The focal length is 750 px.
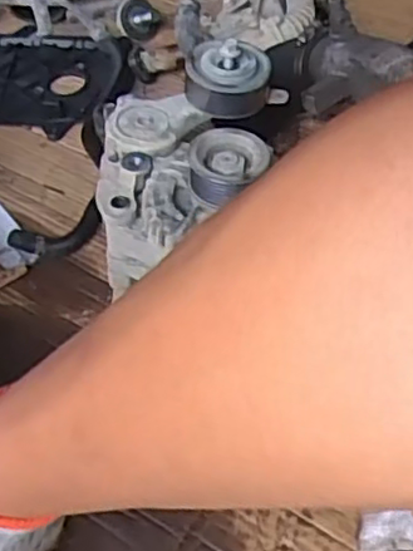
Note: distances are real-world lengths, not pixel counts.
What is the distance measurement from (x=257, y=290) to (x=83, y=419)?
7.9cm

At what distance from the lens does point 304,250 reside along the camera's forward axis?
0.157 m

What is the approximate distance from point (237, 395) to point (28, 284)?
0.531 metres

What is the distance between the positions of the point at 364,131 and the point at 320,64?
0.548 metres

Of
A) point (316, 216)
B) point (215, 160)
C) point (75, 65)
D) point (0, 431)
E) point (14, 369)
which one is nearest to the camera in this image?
point (316, 216)

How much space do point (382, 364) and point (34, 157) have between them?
672mm

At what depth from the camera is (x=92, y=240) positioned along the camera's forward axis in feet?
2.287

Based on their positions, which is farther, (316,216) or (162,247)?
(162,247)

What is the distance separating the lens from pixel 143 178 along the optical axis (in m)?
0.583

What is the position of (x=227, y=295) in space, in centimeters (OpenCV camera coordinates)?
(0.5, 0.4, 17.1)

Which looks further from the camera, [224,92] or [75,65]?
[75,65]

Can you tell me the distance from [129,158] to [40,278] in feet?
0.530

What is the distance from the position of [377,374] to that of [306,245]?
0.030 metres

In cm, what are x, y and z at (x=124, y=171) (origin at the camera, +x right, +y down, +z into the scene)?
(-6.3, -8.1, 58.1)

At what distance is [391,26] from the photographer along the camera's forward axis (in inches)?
34.51

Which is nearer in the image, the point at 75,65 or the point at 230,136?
the point at 230,136

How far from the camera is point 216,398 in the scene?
179 millimetres

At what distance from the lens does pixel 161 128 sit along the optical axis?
605mm

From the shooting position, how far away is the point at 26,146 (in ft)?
2.576

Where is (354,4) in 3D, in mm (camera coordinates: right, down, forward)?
(185, -338, 903)

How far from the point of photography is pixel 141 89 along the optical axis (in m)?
0.823

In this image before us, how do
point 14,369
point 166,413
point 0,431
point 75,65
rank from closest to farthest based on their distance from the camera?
point 166,413 → point 0,431 → point 14,369 → point 75,65

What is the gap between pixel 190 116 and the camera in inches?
24.23
